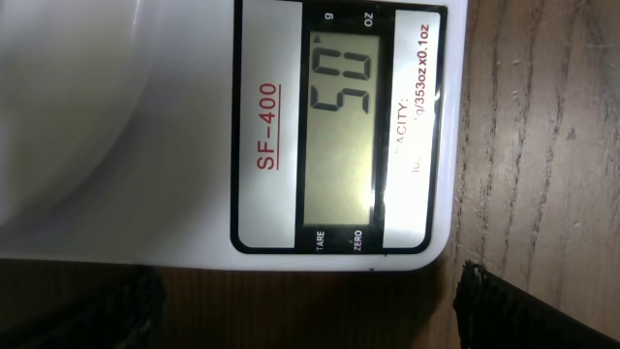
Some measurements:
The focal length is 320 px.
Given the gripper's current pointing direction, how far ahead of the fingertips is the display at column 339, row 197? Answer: Approximately 0.6 centimetres
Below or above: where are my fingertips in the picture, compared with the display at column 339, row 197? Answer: Below
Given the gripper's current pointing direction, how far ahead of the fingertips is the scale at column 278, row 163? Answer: Approximately 0.9 centimetres
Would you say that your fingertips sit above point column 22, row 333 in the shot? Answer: Yes
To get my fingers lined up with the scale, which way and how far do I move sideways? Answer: Left by 0.8 centimetres
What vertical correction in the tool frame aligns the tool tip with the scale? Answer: Up by 3.7 centimetres
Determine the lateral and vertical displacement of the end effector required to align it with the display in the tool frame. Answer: Right by 0.9 centimetres, up by 2.8 centimetres
